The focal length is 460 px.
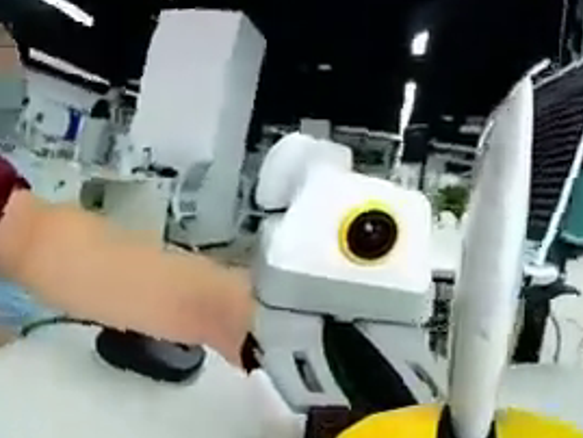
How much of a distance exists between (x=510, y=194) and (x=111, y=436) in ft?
0.896

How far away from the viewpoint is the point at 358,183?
0.189m

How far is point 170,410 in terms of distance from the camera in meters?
0.301

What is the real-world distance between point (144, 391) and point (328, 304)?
0.215 metres

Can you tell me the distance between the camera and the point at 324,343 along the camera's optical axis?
183 millimetres

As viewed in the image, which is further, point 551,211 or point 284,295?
point 551,211

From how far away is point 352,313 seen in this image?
0.601 feet

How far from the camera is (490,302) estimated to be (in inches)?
3.43

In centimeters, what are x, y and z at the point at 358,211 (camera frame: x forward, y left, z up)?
(18.6, -2.8, 0.3)

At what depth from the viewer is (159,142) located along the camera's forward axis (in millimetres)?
4174

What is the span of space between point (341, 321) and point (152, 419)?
18.2cm

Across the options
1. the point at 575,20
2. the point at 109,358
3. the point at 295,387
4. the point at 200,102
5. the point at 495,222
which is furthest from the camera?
the point at 200,102

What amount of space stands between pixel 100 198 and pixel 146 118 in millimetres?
1022

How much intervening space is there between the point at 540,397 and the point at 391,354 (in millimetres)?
284

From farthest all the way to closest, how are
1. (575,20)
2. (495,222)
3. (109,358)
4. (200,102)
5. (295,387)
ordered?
(200,102) → (575,20) → (109,358) → (295,387) → (495,222)

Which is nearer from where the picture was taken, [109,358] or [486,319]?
[486,319]

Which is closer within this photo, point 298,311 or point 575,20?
point 298,311

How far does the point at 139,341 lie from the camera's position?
0.375m

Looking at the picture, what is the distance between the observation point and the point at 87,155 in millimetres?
3663

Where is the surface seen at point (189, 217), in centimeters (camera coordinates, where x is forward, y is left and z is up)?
(410.0, 93.7, 0.8)

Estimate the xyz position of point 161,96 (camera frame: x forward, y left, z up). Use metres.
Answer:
(4.204, 1.313, 1.124)

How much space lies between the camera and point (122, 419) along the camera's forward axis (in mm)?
276

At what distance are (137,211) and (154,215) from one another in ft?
0.493
